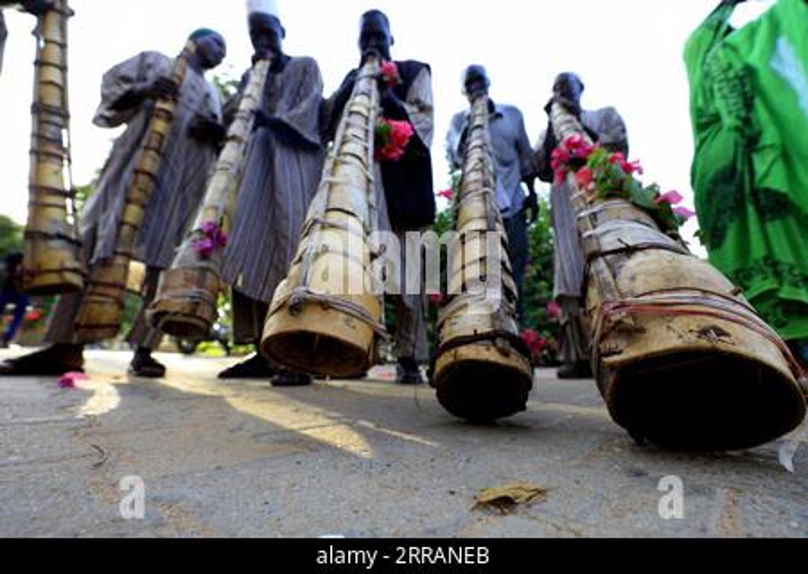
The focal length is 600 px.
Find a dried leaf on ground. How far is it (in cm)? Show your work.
Position in the image: (510, 497)
Edges: (476, 501), (546, 492)
Apparent span = sqrt((546 - 476)**2 + (501 - 492)**2) = 71 px
Physical span ~ 9.3 cm
Distance from the camera = focal length * physical span / apparent span = 600 * 9.3 / 71 = 78.6 cm
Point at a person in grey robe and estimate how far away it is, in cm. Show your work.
Position in the image: (273, 192)
Edges: (252, 375), (277, 17)
Apparent span = sqrt((277 - 252)**2 + (375 - 17)**2) = 359 px
Physical span ~ 147.1 cm
Distance from the camera = focal length * physical span / apparent span = 600 * 147.1 / 359 = 245.8 cm
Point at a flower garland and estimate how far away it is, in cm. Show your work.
Position in the image: (616, 180)
Edges: (555, 149), (690, 217)
Apparent span = sqrt((690 - 555)**2 + (217 - 149)**2) = 151 px
Physical span ~ 36.9 cm
Distance from the camera = focal length * physical span / apparent span = 600 * 36.9 / 151 = 146.6 cm
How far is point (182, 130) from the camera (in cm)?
273.4
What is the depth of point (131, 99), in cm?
264.6
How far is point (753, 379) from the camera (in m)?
0.923
